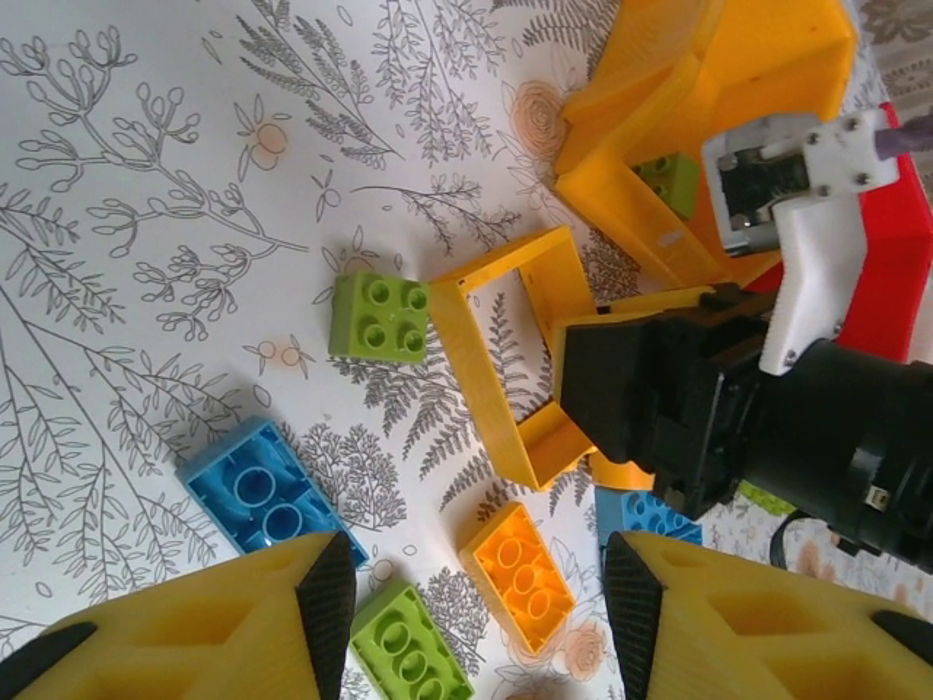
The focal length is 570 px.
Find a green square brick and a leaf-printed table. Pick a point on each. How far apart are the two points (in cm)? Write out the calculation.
Green square brick: at (379, 317), depth ≈ 21.0 cm
Leaf-printed table: at (146, 161), depth ≈ 18.3 cm
Difference in the image plane ≈ 8.7 cm
Depth difference = 21.0 - 18.3 = 2.7 cm
Distance = √(difference in the image plane² + depth difference²) = √(8.7² + 2.7²) = 9.1 cm
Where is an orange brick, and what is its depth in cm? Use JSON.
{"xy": [521, 562], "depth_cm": 25.4}
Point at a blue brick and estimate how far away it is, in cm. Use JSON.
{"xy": [255, 492], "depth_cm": 18.4}
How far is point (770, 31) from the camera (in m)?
0.320
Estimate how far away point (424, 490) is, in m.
0.244
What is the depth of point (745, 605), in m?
0.069
